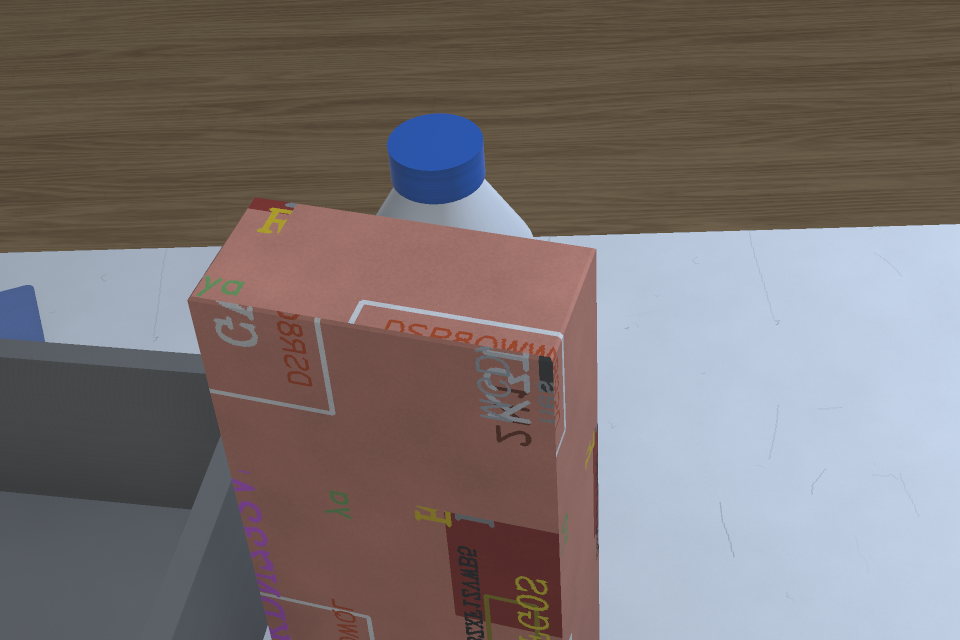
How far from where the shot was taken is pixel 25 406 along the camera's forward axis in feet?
1.784

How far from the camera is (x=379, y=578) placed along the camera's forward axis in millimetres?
438

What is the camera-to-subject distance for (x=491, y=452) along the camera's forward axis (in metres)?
0.387

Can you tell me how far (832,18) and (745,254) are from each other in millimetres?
1460

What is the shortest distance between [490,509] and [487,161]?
1461 millimetres

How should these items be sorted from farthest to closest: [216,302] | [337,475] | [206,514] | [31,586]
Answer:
[31,586]
[206,514]
[337,475]
[216,302]

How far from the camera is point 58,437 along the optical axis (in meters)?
0.553

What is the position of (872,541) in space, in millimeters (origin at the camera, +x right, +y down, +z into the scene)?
(137, 77, 543)

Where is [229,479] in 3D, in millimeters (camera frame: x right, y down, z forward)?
(-78, 49, 481)

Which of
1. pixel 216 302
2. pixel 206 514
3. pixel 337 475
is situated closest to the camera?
pixel 216 302

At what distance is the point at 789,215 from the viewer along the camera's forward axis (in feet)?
5.704

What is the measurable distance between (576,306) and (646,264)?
0.945 ft

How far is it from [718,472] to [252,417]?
223 millimetres

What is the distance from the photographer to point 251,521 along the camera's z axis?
438 millimetres

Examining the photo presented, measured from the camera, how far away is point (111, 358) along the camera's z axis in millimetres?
524

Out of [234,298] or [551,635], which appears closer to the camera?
[234,298]

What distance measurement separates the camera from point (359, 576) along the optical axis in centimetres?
44.0

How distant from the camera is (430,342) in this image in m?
0.366

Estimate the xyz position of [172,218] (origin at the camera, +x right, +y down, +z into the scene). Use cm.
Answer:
(-35.6, -11.7, 179.8)

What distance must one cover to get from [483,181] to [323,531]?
0.424 feet

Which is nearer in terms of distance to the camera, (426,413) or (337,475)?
(426,413)

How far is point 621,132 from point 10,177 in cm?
73.9

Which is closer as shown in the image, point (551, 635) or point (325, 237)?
point (325, 237)
